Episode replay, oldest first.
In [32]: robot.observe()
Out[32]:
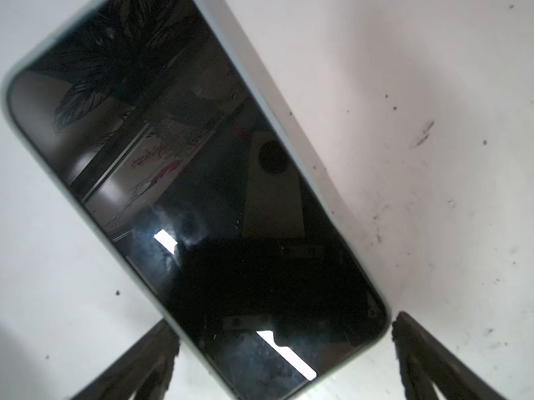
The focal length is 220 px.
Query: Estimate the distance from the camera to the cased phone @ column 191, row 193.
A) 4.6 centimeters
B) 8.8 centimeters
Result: B
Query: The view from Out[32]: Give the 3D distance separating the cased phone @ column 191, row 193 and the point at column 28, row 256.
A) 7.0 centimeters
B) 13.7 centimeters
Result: A
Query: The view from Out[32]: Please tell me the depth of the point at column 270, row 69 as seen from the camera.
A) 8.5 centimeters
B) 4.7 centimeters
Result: A
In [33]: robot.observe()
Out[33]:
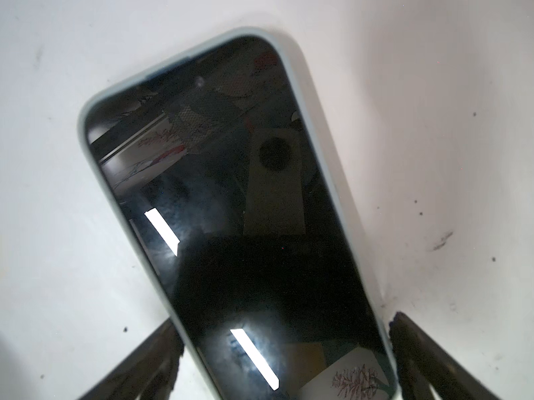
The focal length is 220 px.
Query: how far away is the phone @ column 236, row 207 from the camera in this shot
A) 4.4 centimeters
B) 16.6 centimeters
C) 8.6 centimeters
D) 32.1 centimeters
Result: C
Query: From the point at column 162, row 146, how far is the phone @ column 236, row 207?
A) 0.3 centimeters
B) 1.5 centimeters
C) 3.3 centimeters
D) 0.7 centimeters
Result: C
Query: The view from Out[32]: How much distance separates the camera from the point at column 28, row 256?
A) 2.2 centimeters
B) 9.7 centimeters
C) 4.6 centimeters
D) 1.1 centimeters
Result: B
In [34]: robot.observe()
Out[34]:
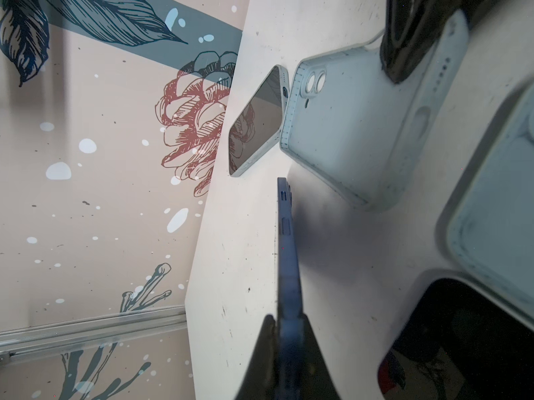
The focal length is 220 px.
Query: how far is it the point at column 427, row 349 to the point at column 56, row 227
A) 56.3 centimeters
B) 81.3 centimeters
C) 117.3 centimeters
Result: A
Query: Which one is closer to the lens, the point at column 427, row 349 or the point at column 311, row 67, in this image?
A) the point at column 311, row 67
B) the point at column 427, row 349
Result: B
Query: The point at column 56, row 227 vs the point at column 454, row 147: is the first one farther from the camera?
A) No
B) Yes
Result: B
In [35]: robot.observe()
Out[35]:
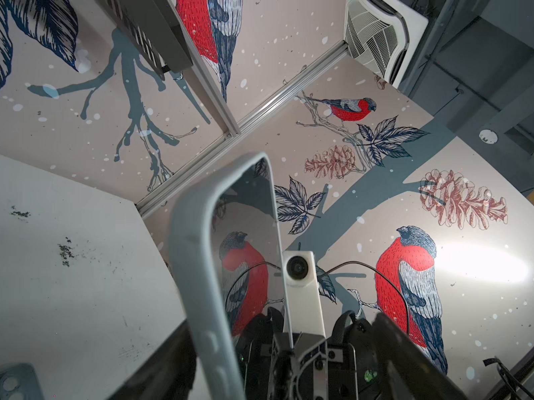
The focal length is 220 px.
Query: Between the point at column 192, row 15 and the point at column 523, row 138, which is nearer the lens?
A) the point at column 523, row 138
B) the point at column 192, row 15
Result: B
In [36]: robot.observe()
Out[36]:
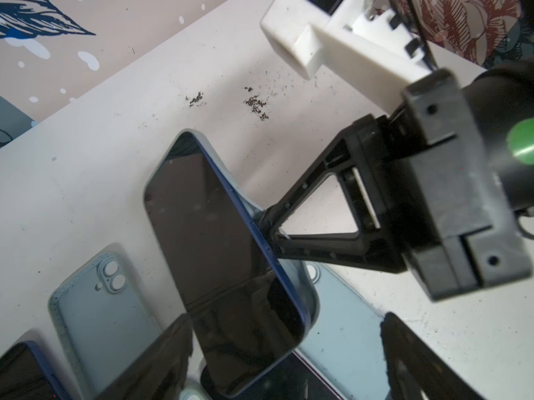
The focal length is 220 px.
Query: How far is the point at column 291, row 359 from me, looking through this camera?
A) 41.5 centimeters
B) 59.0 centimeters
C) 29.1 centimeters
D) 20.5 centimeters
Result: D
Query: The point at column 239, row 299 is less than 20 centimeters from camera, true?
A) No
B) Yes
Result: B
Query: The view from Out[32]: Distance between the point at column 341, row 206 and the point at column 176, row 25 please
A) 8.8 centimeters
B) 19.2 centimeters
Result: A
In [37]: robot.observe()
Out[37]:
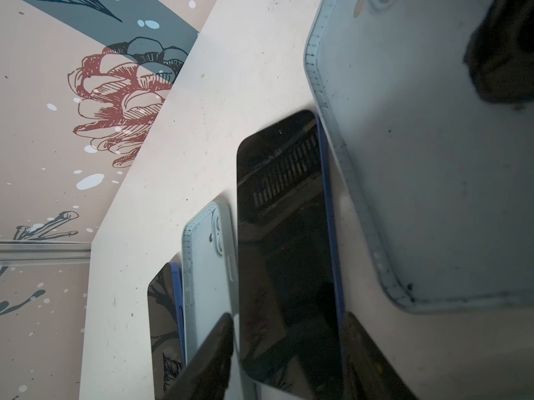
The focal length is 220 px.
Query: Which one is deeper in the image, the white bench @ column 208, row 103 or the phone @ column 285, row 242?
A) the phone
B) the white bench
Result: B
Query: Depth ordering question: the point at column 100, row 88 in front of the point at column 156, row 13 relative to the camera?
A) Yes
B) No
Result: B
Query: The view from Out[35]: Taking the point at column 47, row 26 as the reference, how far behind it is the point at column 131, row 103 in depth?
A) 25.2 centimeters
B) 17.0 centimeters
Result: B
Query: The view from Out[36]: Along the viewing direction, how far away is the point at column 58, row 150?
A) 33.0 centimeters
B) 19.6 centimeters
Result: A
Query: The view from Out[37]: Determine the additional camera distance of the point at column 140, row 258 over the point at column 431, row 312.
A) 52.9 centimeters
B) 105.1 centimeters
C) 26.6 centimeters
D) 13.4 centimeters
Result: C
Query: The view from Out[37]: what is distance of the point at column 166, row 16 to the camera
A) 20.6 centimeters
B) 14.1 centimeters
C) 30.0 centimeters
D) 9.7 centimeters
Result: C
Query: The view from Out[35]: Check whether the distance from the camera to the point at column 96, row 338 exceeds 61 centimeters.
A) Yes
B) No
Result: B
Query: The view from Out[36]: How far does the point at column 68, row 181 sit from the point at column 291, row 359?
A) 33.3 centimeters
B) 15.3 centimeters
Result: A
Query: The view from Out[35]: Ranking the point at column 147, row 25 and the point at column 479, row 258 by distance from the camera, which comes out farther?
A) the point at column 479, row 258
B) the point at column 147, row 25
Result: A
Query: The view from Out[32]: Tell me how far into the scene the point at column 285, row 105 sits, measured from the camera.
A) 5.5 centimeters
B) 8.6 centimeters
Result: B
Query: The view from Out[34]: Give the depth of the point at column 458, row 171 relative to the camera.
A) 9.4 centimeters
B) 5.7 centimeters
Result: A
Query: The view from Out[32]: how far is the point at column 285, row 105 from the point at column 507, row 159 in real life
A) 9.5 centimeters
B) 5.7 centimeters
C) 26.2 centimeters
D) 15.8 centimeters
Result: A
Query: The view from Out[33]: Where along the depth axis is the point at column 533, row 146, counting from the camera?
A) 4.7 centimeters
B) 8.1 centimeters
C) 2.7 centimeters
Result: B
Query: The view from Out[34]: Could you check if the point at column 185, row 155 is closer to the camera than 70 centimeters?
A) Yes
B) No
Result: A
